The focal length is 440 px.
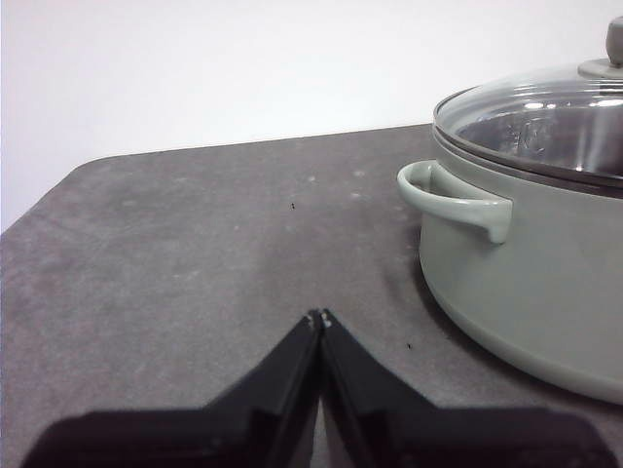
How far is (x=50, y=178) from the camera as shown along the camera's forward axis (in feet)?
2.565

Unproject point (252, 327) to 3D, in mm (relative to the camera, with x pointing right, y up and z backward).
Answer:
(-51, -72, -342)

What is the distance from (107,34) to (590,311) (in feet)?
2.475

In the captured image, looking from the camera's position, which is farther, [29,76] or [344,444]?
[29,76]

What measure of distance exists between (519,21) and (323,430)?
0.730m

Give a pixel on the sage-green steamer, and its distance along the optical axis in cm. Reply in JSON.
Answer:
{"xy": [526, 283], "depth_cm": 23.2}

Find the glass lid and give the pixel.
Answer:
(531, 122)

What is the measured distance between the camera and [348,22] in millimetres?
712

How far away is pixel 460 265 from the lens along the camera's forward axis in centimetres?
26.8

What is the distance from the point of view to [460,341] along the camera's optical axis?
0.310 metres

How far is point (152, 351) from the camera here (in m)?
0.328

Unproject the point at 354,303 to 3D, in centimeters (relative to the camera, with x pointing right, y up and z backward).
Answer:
(2.9, -5.6, -35.6)

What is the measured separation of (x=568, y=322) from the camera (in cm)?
22.4

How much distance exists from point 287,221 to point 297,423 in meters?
0.409

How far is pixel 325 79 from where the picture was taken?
754 millimetres

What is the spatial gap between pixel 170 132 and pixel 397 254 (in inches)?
20.78

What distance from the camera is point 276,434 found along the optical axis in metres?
0.071

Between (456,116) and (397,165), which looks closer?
(456,116)

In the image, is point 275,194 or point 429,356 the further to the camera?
point 275,194
